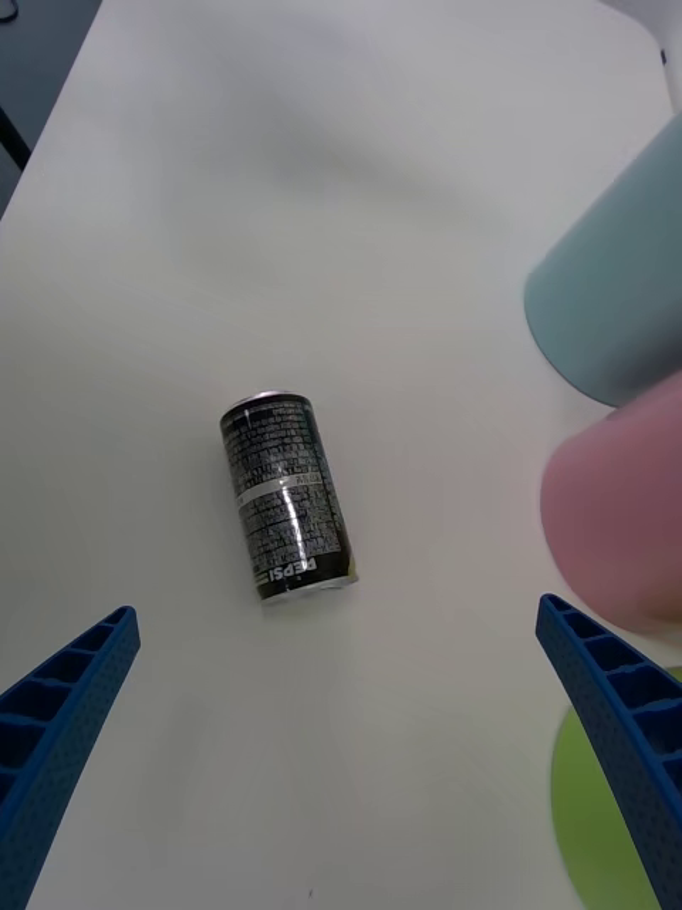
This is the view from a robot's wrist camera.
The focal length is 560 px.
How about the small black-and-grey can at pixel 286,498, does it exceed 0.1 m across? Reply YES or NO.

NO

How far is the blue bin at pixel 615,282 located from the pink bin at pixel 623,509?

Best guess: 15.8 cm.

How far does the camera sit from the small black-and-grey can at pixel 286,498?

The camera is 27.2 cm from the small black-and-grey can at pixel 286,498.

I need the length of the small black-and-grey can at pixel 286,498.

Approximately 10.1 cm.

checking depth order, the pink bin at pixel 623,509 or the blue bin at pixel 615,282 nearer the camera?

It looks like the pink bin is nearer.

